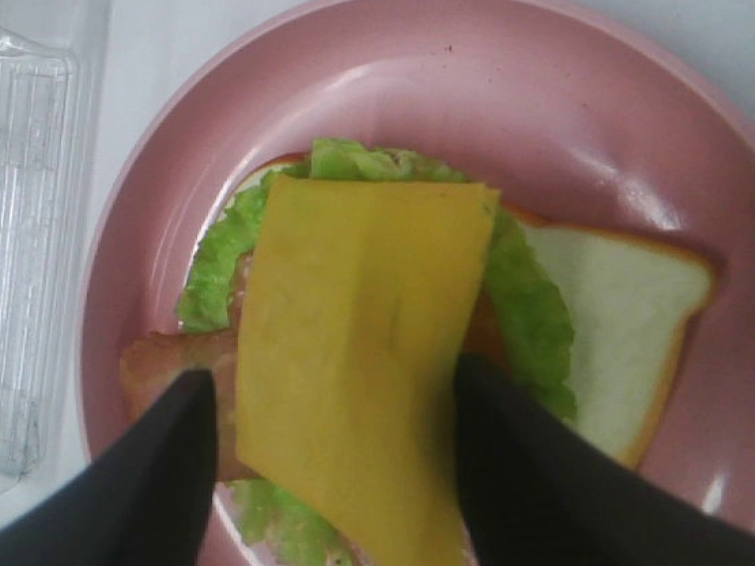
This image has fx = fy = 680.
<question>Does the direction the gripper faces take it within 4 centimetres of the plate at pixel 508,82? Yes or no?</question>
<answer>No.</answer>
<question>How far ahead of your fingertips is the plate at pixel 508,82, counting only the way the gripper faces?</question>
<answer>The plate at pixel 508,82 lies ahead of the gripper tips, along the gripper axis, by 7.9 centimetres.</answer>
